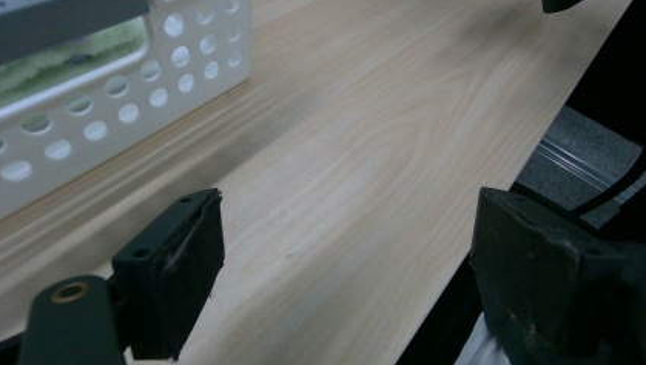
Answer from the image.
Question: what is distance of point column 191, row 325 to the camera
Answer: 0.076 metres.

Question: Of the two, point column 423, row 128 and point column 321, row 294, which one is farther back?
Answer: Point column 423, row 128.

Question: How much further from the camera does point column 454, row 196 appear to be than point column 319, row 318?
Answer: 0.044 metres.

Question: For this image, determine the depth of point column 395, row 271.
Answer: 0.147 metres.

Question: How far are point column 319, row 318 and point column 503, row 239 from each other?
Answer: 0.078 metres.

